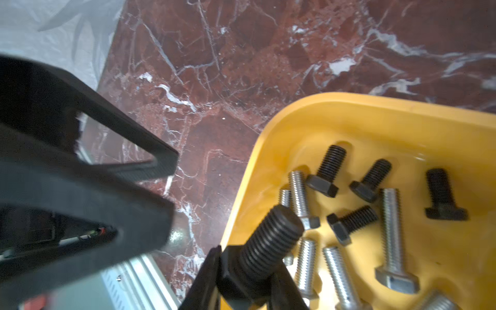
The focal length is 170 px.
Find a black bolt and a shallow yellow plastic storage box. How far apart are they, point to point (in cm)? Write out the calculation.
Black bolt: pixel (443, 210), depth ≈ 11.3 cm
Shallow yellow plastic storage box: pixel (422, 136), depth ≈ 10.7 cm
Difference in the image plane ≈ 4.8 cm
Depth difference = 11.3 - 10.7 = 0.6 cm
Straight-line distance = sqrt(difference in the image plane^2 + depth difference^2) = sqrt(4.8^2 + 0.6^2) = 4.8 cm
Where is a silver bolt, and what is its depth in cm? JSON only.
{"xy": [393, 277], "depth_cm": 12.0}
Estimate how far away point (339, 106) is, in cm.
11.1
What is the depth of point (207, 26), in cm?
27.1
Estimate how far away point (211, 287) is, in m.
0.063
